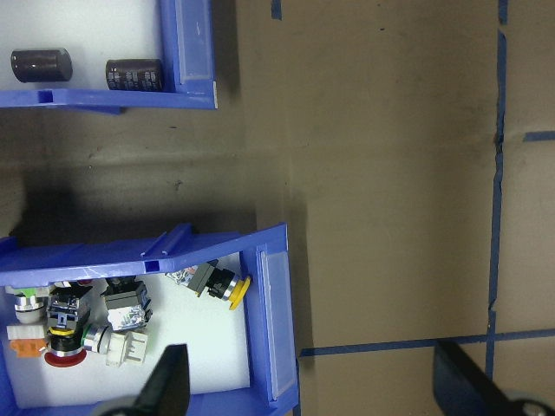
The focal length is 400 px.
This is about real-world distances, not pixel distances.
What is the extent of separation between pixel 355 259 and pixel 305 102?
7.18 inches

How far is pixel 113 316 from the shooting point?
0.392 metres

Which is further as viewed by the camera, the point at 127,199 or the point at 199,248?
the point at 127,199

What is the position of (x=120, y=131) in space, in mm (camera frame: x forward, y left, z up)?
(421, 168, 80)

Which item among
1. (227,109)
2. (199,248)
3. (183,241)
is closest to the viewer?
(199,248)

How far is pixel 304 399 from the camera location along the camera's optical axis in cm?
48.2

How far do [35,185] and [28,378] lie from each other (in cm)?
20.8

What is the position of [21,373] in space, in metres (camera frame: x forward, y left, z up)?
(0.429, 0.280, -0.179)

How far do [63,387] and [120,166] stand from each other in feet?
0.815

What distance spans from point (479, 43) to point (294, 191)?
0.251m

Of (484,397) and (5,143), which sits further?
(5,143)

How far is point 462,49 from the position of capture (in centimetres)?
42.2

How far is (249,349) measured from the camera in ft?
1.459

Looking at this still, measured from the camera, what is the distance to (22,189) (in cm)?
42.7

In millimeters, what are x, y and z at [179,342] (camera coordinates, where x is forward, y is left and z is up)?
(432, 110, -146)

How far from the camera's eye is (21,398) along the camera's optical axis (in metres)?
0.434

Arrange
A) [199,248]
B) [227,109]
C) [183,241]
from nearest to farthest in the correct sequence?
[199,248], [183,241], [227,109]

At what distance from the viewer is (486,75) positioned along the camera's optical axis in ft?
1.404

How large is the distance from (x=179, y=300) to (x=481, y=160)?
1.187 feet

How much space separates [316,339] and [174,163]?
258 mm

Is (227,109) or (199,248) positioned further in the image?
(227,109)

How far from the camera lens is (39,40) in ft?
1.245

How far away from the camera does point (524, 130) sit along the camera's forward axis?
0.439 m
